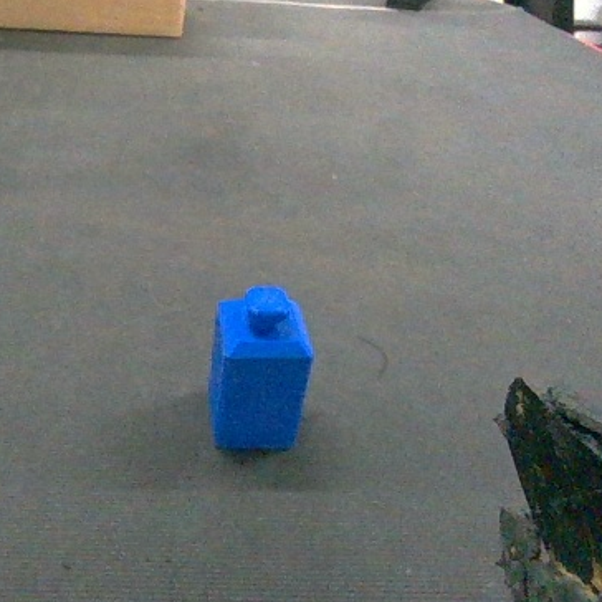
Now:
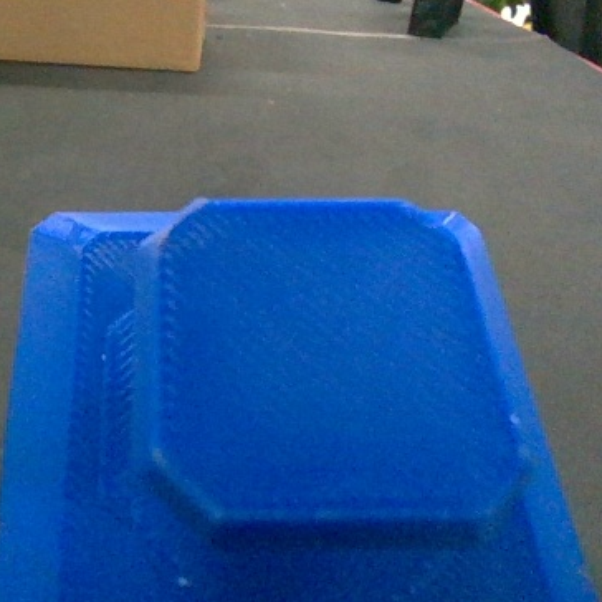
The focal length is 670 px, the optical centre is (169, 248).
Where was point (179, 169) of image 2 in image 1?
[167, 121]
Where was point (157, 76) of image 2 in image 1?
[141, 41]
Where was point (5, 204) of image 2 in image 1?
out of view
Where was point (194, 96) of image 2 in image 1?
[178, 58]
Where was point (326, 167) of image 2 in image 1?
[313, 120]
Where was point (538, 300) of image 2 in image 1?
[528, 232]
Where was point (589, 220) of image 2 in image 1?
[573, 165]
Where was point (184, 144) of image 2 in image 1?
[171, 100]
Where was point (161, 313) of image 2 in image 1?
moved
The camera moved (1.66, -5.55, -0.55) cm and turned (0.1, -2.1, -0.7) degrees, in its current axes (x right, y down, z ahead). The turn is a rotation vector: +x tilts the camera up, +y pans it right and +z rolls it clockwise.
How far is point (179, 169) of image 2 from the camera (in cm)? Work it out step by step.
In image 1: (167, 121)
Lens distortion: small
With the camera's turn undone = (167, 121) rotated by (-0.1, 2.1, 0.7) degrees = (193, 122)
Parallax in y = 122 − 169 = -47 px
Pixels from centre = 122 − 248 = -126 px
Depth = (focal length × move down − pixels from centre × move ahead) ÷ parallax = (670 × (-5.55) − (-126) × (-0.55)) ÷ (-47) = (-3718.5 − 69.3) ÷ (-47) = -3787.8 ÷ (-47) = 80.6 cm
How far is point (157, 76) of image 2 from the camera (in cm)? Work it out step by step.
In image 1: (141, 41)
Lens distortion: small
With the camera's turn undone = (141, 41) rotated by (-0.1, 2.1, 0.7) degrees = (168, 42)
Parallax in y = 42 − 76 = -34 px
Pixels from centre = 42 − 248 = -206 px
Depth = (focal length × move down − pixels from centre × move ahead) ÷ parallax = (670 × (-5.55) − (-206) × (-0.55)) ÷ (-34) = (-3718.5 − 113.3) ÷ (-34) = -3831.8 ÷ (-34) = 112.7 cm
